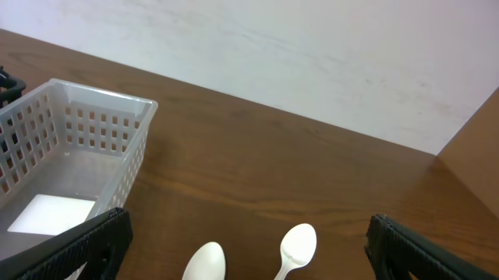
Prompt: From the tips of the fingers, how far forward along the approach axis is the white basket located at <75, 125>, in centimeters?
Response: 22.2

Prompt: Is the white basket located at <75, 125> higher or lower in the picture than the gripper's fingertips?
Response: higher

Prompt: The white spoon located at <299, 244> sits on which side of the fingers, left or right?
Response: right

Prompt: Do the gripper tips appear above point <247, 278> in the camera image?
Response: yes

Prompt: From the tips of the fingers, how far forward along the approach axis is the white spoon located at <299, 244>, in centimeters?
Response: 14.6

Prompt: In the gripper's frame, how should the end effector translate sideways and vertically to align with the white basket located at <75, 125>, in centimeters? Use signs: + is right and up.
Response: -21.8, -4.5

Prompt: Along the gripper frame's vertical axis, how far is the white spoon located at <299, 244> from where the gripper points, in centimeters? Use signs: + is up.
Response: -16.4

